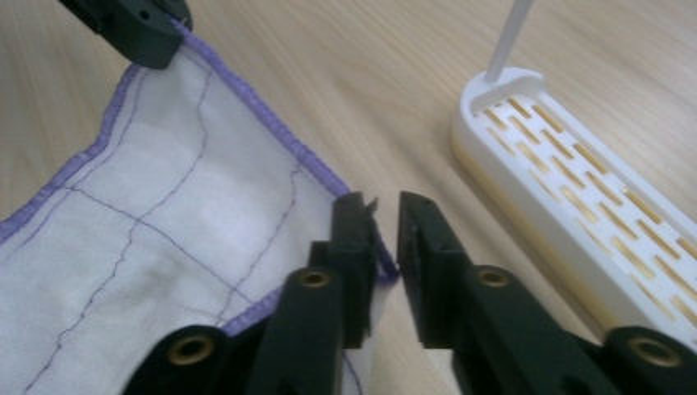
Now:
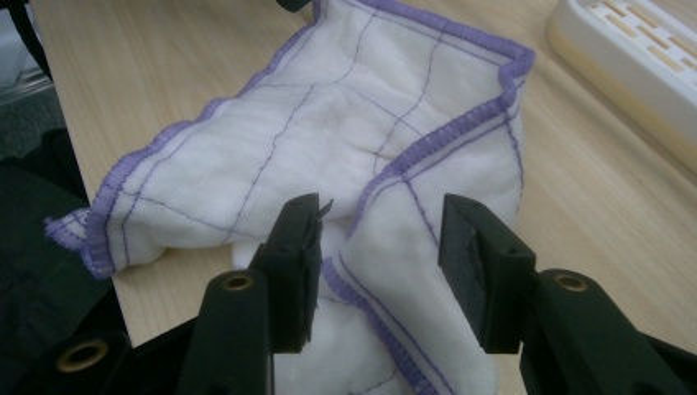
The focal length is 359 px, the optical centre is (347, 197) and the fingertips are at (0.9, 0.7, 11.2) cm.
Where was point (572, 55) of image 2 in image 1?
[471, 166]
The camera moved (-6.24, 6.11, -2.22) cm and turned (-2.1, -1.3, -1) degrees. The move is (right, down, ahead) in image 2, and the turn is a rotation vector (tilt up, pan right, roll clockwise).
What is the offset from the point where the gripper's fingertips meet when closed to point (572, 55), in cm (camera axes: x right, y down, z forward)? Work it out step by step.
Match in image 1: (471, 166)
Lens distortion: small
Without the rotation = (471, 166) rotated by (2.1, 1.3, 1) degrees = (481, 155)
Parallax in y = 155 − 55 = 100 px
Pixels from centre = 155 − 197 = -42 px
Depth = (focal length × move down − pixels from centre × move ahead) ÷ parallax = (359 × 6.11 − (-42) × (-2.22)) ÷ 100 = (2193.49 − 93.24) ÷ 100 = 2100.25 ÷ 100 = 21.0 cm
Right of the camera ≈ 13.3 cm
Down from the camera ≈ -8.4 cm
From the fingertips = (right, down, depth) − fingertips = (13.3, -8.4, 21.0) − (0.9, 0.7, 11.2) = (12.4, -9.1, 9.8) cm
Between the fingers? no
